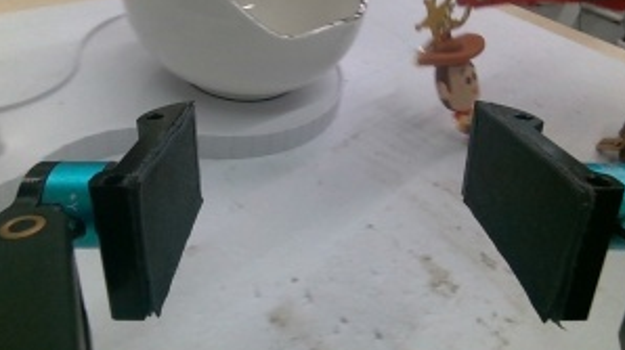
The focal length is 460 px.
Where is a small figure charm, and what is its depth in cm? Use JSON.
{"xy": [445, 51], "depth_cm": 27.5}
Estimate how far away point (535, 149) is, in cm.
8.2
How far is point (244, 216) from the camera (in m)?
0.210
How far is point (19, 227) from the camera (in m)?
0.066
